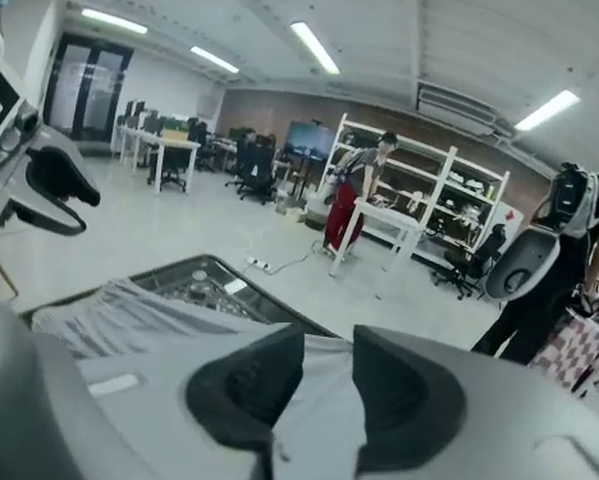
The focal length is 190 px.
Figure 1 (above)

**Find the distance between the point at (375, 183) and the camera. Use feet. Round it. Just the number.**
7

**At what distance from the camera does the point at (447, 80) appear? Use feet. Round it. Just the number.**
6

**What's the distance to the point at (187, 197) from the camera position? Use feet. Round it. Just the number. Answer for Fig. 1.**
9

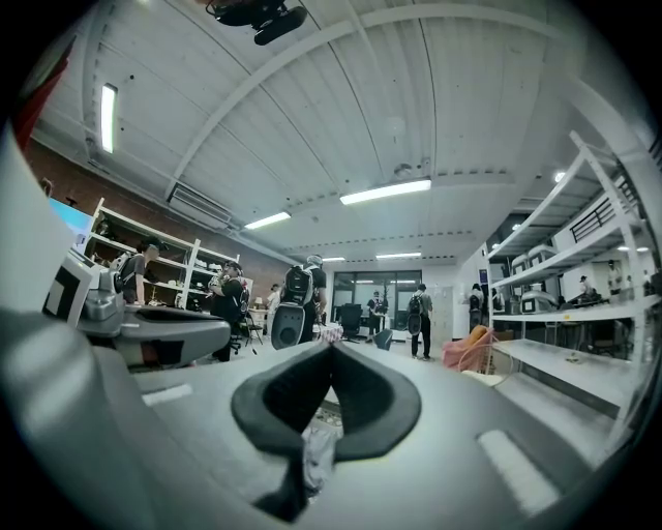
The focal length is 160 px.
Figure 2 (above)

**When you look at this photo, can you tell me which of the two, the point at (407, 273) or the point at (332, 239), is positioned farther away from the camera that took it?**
point at (407, 273)

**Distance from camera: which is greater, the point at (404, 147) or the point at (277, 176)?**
point at (277, 176)

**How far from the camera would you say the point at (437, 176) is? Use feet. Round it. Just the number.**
6

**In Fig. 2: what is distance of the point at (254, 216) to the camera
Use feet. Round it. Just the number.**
11

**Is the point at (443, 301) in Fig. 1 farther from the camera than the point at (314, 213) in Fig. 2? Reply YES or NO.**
NO

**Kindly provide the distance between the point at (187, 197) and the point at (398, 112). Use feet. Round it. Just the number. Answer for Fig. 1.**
13

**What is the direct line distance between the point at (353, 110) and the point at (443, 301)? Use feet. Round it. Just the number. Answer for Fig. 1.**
13

